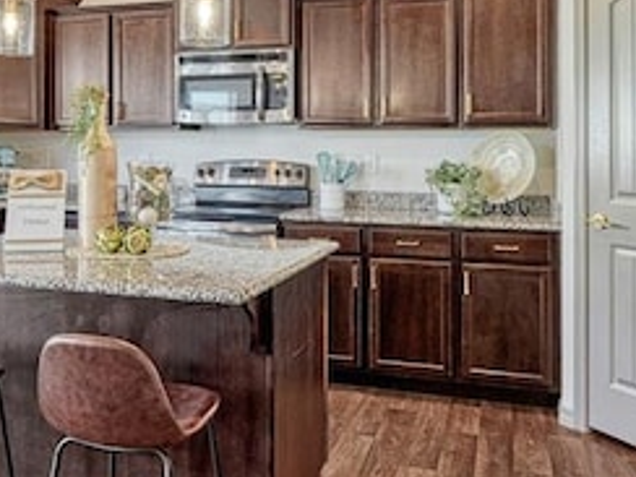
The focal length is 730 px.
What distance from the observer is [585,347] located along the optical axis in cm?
363

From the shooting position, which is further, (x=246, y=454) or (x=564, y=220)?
(x=564, y=220)

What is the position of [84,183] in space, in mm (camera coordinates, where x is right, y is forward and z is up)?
(-798, 2435, 193)

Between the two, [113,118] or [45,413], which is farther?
[113,118]

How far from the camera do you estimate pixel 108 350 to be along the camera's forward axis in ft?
5.74

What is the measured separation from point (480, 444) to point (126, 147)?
10.6ft

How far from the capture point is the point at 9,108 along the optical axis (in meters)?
4.88

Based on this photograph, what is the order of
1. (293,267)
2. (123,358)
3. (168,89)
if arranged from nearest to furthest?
1. (123,358)
2. (293,267)
3. (168,89)

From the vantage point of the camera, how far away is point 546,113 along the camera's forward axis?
401cm

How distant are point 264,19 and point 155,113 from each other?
100cm

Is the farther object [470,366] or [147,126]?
[147,126]

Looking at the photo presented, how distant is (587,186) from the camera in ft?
11.5

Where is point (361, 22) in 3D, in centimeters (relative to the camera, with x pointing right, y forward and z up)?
(25, 437, 133)

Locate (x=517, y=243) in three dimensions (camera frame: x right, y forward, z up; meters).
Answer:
(1.02, 3.88, -0.01)

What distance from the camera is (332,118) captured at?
448cm

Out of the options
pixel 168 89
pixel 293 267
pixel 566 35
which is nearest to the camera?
pixel 293 267

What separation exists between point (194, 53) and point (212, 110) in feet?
1.41

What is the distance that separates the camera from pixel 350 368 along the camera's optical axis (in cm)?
425

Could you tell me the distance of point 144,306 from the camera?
7.49 feet

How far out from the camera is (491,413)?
3.91 metres

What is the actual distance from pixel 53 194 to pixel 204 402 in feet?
2.97

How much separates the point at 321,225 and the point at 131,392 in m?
2.49

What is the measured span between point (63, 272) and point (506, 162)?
2.98 meters
